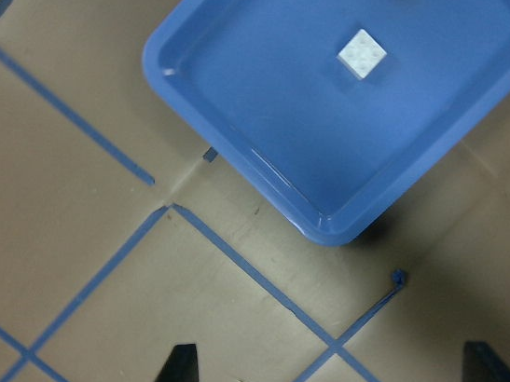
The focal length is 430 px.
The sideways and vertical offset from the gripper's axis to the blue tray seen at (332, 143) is 0.019 metres to the right and 0.075 metres up.
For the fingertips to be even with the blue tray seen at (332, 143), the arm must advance 0.285 metres.
